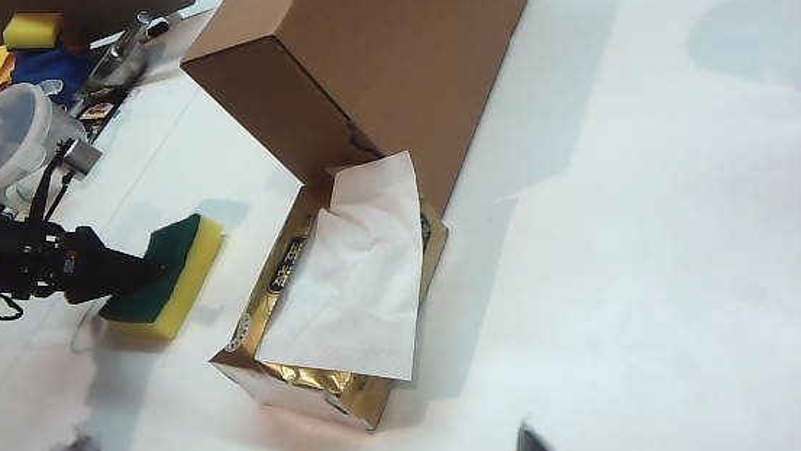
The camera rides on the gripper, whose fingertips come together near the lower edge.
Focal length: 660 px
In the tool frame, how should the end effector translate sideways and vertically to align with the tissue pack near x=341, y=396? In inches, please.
left by 0.4 inches / down by 7.4 inches
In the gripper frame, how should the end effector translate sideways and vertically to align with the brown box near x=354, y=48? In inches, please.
left by 0.3 inches / down by 2.0 inches
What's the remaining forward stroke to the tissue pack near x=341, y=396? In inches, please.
about 6.6 inches
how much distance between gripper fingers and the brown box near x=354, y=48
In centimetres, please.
about 30.3 centimetres
